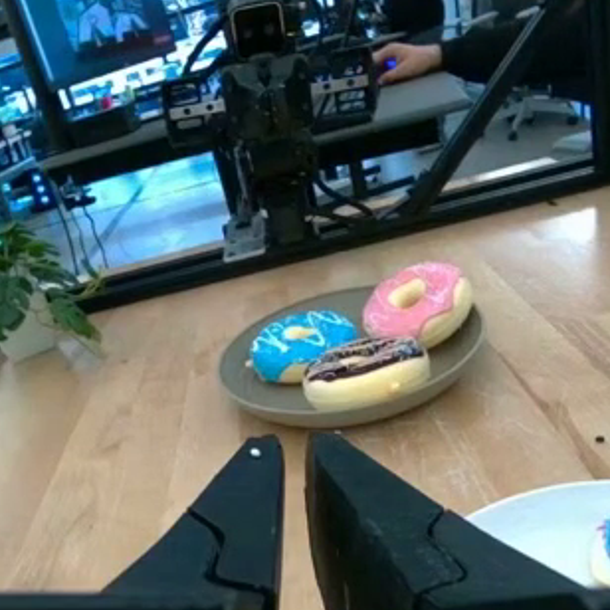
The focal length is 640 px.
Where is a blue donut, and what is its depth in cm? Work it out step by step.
Position in the image: (311, 331)
Edges: (258, 372), (336, 314)
Size in pixels = sqrt((336 - 258)^2 + (372 - 314)^2) = 97 px
Physical size: about 7.4 cm
Depth = focal length * physical size / size in pixels = 640 * 7.4 / 97 = 48.8 cm
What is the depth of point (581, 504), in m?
0.28
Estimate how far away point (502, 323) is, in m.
0.49
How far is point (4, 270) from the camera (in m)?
0.68
